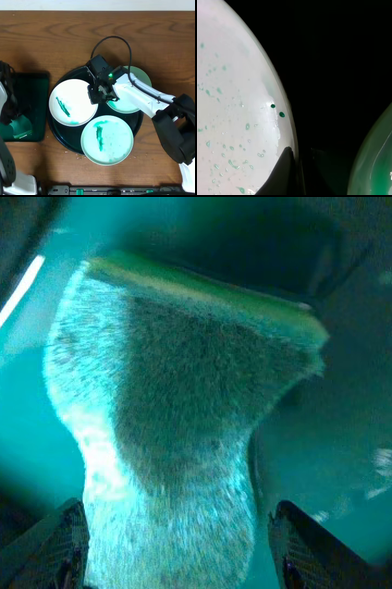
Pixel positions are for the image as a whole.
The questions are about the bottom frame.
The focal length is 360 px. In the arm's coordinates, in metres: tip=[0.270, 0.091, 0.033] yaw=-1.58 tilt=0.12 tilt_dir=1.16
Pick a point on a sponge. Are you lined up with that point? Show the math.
Sponge: at (176, 393)
Where the gripper would land: (182, 478)
Offset right in the image ≈ -0.002 m
Offset up in the image ≈ 0.028 m
Image right, in the arm's axes = (cos(yaw), sin(yaw)) = (cos(-1.58), sin(-1.58)) = (-0.009, -1.000)
Image up, in the arm's axes = (-sin(yaw), cos(yaw)) = (1.000, -0.009)
Move = offset right × image right + offset up × image up = -0.002 × (-0.009, -1.000) + 0.028 × (1.000, -0.009) = (0.028, 0.002) m
Goal = tip + move = (0.270, 0.091) + (0.028, 0.002) = (0.298, 0.093) m
Distance to move = √(0.028² + 0.002²) = 0.028 m
Lined up (within 0.02 m)? 0.028 ≥ 0.02, so no
